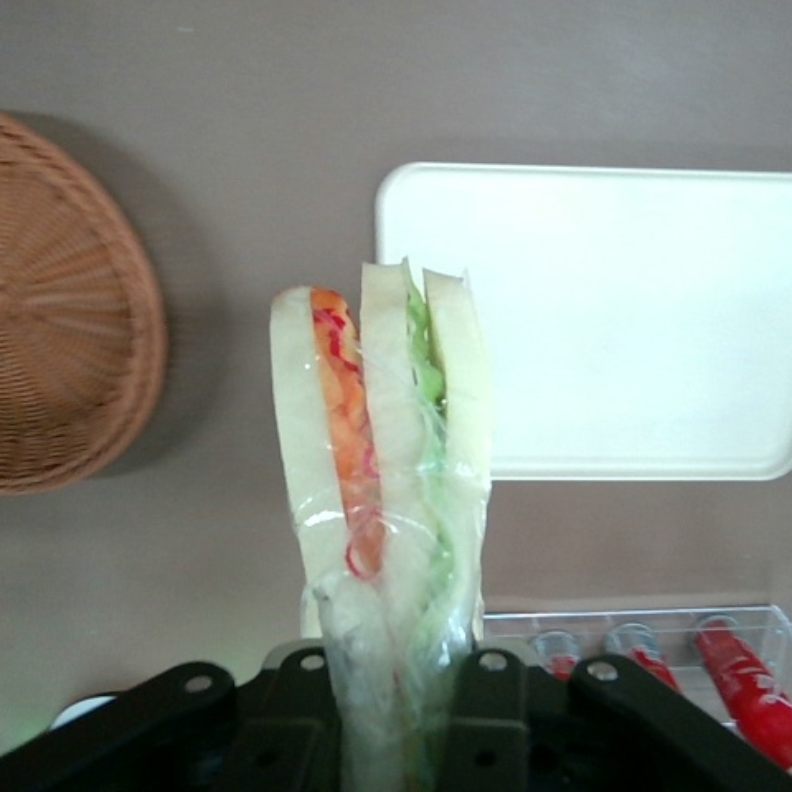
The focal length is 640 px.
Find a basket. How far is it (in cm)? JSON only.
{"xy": [25, 312], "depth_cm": 50.0}
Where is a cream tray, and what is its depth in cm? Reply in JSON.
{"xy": [617, 312], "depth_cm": 53.5}
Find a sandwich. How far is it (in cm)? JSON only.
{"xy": [378, 479], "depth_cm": 12.7}
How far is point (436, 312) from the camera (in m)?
0.16
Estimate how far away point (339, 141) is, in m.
0.48
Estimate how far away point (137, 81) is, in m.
0.46
